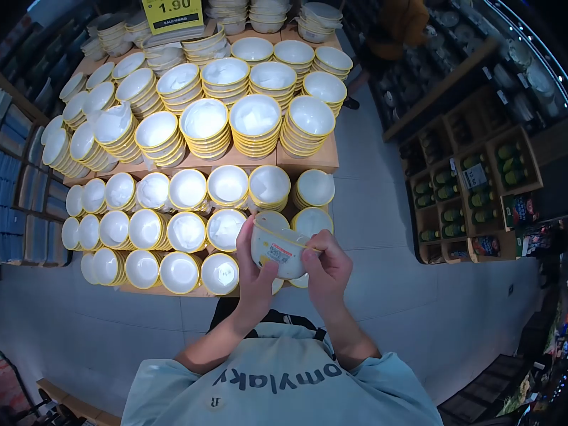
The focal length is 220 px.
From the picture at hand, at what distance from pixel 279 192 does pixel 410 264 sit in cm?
181.8

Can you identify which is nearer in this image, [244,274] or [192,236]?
[244,274]

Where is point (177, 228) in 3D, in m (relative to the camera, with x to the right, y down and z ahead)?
(-0.316, 0.044, 0.594)

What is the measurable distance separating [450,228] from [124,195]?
2.036 meters

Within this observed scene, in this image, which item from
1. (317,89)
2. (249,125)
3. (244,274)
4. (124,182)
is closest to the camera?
(244,274)

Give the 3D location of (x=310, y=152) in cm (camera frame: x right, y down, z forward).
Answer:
(6.9, -16.1, 55.8)

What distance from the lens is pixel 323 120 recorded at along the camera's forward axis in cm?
50.5

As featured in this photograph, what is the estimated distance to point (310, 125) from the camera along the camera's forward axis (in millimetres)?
536

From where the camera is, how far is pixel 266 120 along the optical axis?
48.9 cm

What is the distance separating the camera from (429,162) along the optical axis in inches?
62.21

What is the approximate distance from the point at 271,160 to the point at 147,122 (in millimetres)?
380

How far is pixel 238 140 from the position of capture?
0.534 metres

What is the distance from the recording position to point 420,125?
1.636 m

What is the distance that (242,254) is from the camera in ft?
1.048

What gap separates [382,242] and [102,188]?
216.3 centimetres

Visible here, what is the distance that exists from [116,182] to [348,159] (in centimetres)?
186.8

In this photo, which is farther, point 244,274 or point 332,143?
point 332,143

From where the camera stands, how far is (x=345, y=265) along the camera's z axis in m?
0.284

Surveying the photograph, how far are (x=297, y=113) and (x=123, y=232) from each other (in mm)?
642

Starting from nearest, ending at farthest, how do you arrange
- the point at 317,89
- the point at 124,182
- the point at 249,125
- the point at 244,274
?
the point at 244,274 < the point at 249,125 < the point at 317,89 < the point at 124,182

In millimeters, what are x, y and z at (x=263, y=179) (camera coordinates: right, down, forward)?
(-60, -101, 641)

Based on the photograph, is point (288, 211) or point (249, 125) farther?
point (288, 211)

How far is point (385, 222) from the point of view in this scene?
1.903 metres
